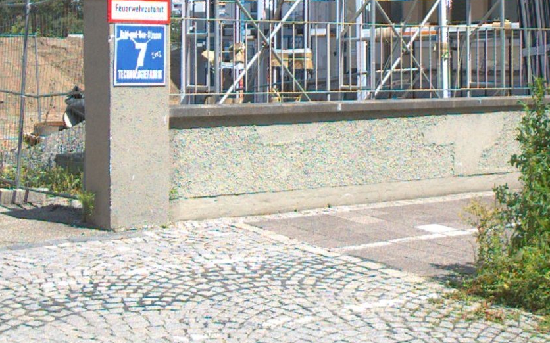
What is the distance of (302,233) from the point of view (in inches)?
360

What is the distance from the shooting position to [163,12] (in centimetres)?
896

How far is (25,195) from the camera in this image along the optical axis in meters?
10.5

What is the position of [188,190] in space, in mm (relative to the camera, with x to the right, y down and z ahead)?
(-766, 158, 9390)

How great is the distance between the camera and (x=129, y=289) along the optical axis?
276 inches

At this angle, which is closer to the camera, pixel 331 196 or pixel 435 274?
pixel 435 274

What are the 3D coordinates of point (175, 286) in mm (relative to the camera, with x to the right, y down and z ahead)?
(-659, 729, 7140)

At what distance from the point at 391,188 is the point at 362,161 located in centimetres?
45

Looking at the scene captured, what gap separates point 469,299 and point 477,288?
1.22ft

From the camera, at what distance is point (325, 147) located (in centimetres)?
1028

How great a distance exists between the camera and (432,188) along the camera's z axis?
438 inches

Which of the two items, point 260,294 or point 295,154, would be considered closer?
point 260,294

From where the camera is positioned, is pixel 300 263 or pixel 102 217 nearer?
pixel 300 263

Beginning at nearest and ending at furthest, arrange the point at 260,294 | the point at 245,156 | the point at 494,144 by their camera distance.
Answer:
1. the point at 260,294
2. the point at 245,156
3. the point at 494,144

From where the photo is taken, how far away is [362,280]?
7454 millimetres

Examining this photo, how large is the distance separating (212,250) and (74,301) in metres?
1.60

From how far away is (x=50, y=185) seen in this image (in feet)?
37.0

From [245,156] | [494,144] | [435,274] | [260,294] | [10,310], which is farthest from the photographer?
[494,144]

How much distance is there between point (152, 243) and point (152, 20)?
181 cm

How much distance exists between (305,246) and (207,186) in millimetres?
1303

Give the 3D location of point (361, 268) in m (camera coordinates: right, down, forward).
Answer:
(0.62, 0.66, 7.74)

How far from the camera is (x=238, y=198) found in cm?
973

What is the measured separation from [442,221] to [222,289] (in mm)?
3226
